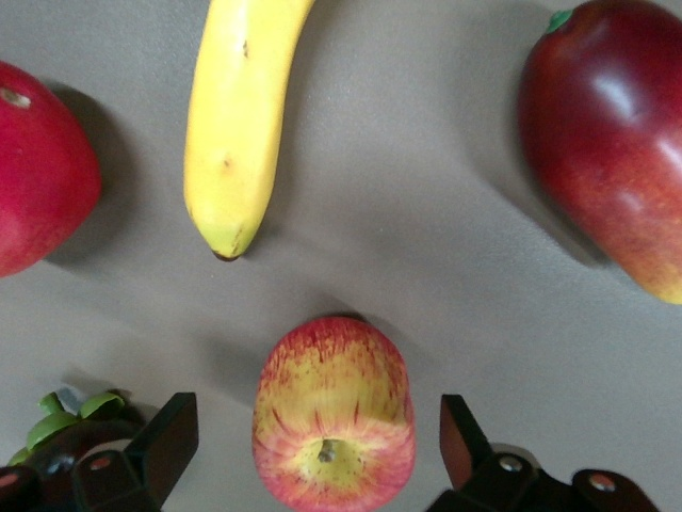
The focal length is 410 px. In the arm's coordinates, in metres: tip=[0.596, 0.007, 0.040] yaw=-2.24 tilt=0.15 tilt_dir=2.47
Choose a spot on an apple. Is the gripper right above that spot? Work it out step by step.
Apple: pixel (333, 410)
Spot straight below the gripper: (318, 416)
Gap right in the picture ≈ 0.006 m
Gap up in the picture ≈ 0.014 m
Picture right, in the arm's axes = (cos(yaw), sin(yaw)) = (cos(-2.24), sin(-2.24)) = (-0.620, -0.784)
Picture up, in the arm's axes = (-sin(yaw), cos(yaw)) = (0.784, -0.620)
Move = gap right × picture right + gap up × picture up = 0.006 × (-0.620, -0.784) + 0.014 × (0.784, -0.620) = (0.007, -0.013) m
Goal = tip + move = (0.596, 0.007) + (0.007, -0.013) = (0.603, -0.006) m
Distance to move = √(0.007² + (-0.013)²) = 0.015 m
Lined up (within 0.02 m)? 0.015 < 0.02, so yes
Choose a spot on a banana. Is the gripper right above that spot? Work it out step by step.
Banana: pixel (237, 118)
Spot straight below the gripper: (318, 416)
Gap right in the picture ≈ -0.026 m
Gap up in the picture ≈ 0.115 m
Picture right, in the arm's axes = (cos(yaw), sin(yaw)) = (cos(-2.24), sin(-2.24)) = (-0.620, -0.784)
Picture up, in the arm's axes = (-sin(yaw), cos(yaw)) = (0.784, -0.620)
Move = gap right × picture right + gap up × picture up = -0.026 × (-0.620, -0.784) + 0.115 × (0.784, -0.620) = (0.106, -0.051) m
Goal = tip + move = (0.596, 0.007) + (0.106, -0.051) = (0.702, -0.044) m
Distance to move = √(0.106² + (-0.051)²) = 0.118 m
Lined up (within 0.02 m)? 0.118 ≥ 0.02, so no
